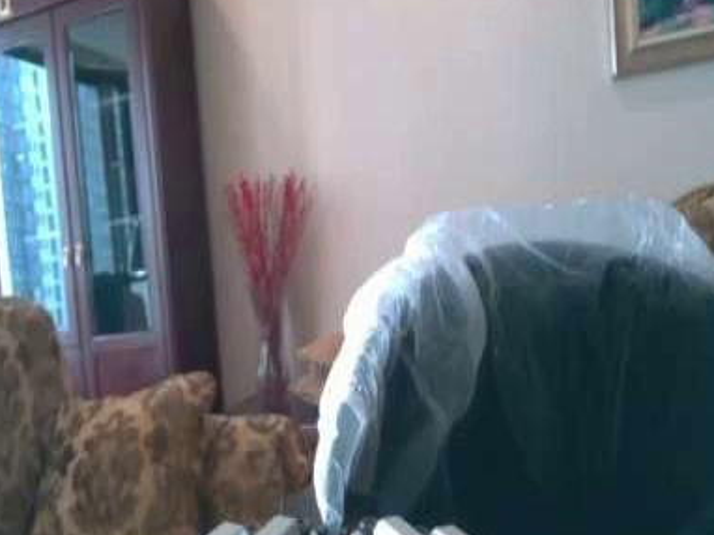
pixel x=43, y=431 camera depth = 1.37 meters
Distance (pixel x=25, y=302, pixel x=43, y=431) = 0.27 meters
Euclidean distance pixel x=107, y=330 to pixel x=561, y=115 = 1.99 meters
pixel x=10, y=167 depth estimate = 2.68 meters
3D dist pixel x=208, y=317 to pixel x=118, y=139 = 0.71 meters
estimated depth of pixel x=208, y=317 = 2.75 meters
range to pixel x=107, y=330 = 2.55 meters
